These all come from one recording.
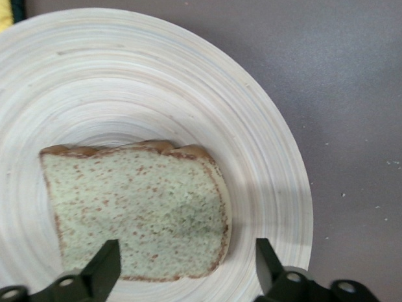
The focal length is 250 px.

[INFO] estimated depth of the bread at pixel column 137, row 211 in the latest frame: 7 inches
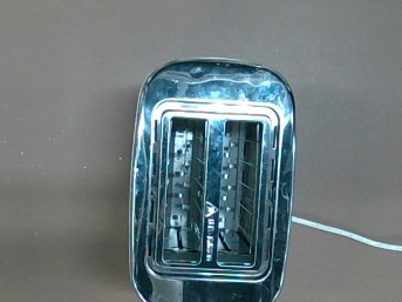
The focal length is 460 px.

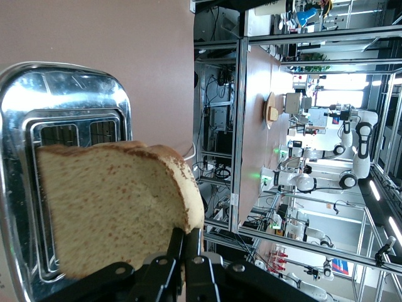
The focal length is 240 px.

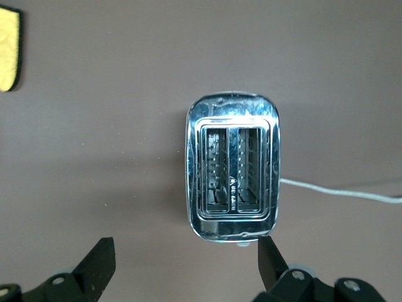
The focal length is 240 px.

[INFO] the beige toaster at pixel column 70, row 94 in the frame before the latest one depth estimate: 9 inches
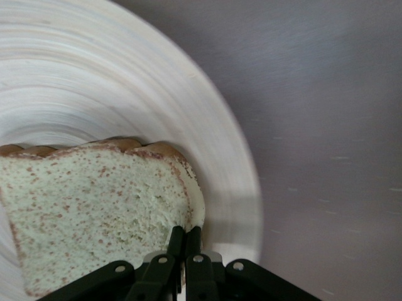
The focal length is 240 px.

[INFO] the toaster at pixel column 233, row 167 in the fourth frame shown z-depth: 16 inches
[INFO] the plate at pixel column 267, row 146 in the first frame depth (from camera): 7 inches
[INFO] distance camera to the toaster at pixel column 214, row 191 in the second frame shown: 17 inches
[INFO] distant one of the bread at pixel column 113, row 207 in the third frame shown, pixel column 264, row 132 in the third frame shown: pixel column 264, row 132 in the third frame shown
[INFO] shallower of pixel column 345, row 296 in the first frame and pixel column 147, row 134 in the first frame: pixel column 345, row 296 in the first frame
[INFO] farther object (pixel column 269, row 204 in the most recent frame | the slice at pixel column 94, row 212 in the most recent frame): pixel column 269, row 204 in the most recent frame
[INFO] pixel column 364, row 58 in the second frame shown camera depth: 24 inches
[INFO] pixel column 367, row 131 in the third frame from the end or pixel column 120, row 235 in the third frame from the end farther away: pixel column 367, row 131 in the third frame from the end
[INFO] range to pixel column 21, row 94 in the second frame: 23 inches
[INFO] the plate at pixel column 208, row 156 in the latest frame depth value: 6 inches
